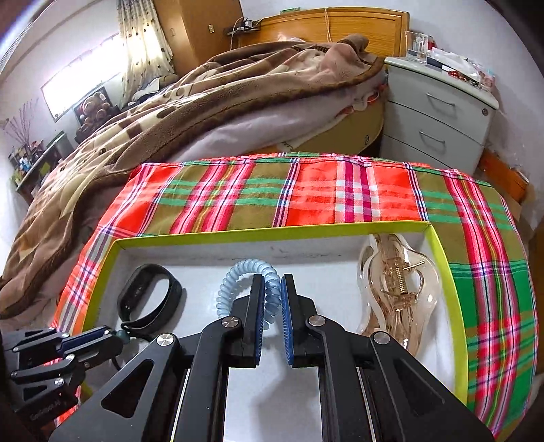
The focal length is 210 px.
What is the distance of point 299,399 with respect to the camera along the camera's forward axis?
0.10m

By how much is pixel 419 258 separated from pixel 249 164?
20.5cm

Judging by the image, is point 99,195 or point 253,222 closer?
point 253,222

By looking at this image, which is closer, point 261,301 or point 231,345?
point 231,345

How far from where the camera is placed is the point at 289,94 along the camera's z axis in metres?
0.40

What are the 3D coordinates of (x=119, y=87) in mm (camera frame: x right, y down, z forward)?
(-1545, -1443, 1343)

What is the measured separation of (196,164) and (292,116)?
28.2cm

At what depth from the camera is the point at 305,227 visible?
136 mm

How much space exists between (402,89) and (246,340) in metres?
0.77

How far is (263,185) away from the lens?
0.683 feet

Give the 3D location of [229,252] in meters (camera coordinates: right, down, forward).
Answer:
(-0.031, 0.018, 0.157)

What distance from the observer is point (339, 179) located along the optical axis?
194mm

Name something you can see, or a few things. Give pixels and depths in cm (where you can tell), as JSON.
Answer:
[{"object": "tray", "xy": [272, 233], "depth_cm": 14.2}, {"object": "blue coil band", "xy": [237, 286]}]

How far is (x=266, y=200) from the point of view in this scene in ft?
0.64

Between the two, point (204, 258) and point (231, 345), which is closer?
point (231, 345)

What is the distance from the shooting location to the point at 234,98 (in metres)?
0.41

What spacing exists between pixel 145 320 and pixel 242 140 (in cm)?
38.4

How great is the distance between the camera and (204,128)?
38.6 cm
